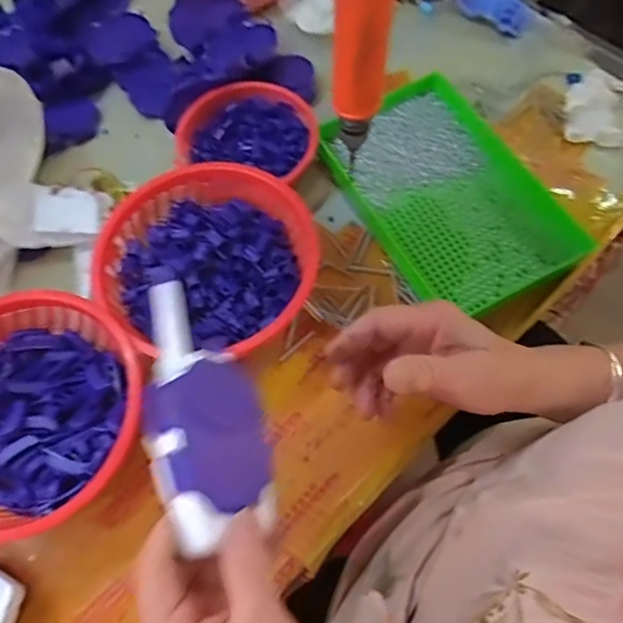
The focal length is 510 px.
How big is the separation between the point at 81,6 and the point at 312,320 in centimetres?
46.8

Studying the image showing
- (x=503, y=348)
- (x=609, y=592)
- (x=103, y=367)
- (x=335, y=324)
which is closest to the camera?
(x=609, y=592)

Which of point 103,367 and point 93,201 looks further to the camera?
point 93,201

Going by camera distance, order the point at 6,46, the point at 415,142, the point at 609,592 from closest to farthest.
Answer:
the point at 609,592 < the point at 415,142 < the point at 6,46

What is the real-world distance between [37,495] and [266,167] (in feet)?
1.17

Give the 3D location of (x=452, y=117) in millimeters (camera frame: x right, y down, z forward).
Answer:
(140, -191, 531)

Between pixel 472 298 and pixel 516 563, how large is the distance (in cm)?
24.5

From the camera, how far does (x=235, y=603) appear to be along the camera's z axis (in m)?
0.24

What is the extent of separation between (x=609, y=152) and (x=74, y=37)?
0.58 metres

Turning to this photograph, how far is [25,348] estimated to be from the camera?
416mm

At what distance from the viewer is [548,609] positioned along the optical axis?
0.774ft

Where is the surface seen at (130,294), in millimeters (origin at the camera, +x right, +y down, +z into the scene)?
(-155, -14, 434)

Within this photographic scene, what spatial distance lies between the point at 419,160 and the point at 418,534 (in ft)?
1.14

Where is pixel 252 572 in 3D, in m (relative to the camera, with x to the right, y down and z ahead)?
(-0.029, 0.130, 0.246)

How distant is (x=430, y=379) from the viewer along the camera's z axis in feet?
1.01

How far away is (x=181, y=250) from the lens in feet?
1.49

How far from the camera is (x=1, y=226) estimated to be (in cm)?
48.4

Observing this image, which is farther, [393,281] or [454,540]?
[393,281]

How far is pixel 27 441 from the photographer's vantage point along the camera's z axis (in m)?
0.40

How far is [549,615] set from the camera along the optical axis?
0.764 ft

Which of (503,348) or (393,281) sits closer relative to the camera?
(503,348)

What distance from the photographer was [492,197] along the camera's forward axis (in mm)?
505

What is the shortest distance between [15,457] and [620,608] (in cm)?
40.3
